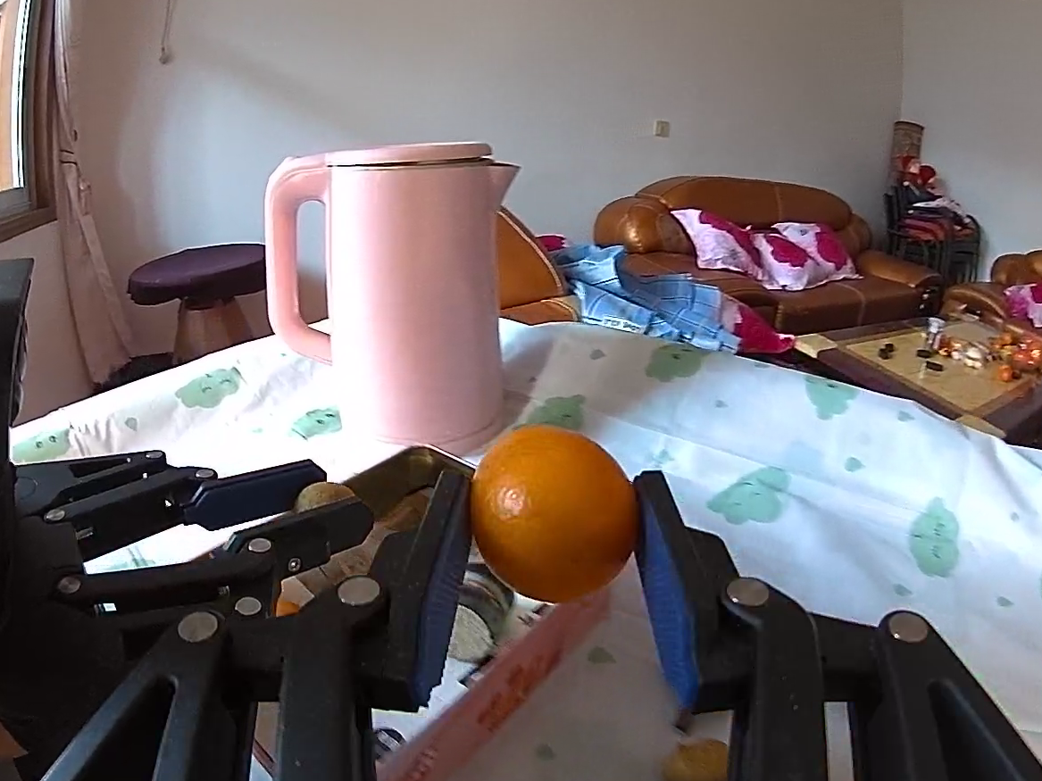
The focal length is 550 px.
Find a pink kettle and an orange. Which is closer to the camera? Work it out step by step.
Pink kettle: at (414, 344), depth ~ 38.1 cm
Orange: at (553, 505), depth ~ 10.3 cm
Comparison: 10.3 < 38.1
Closer to the camera: orange
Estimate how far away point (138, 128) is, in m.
1.76
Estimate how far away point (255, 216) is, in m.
2.14
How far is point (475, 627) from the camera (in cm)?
22.5
